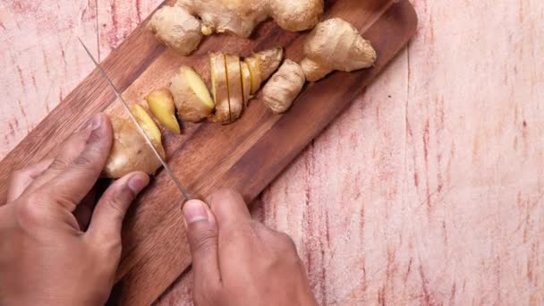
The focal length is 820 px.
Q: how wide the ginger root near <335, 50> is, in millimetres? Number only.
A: 42
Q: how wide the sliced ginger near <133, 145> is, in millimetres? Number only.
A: 43
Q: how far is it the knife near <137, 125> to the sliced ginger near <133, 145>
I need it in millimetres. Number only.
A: 16
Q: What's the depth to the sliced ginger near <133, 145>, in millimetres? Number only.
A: 671
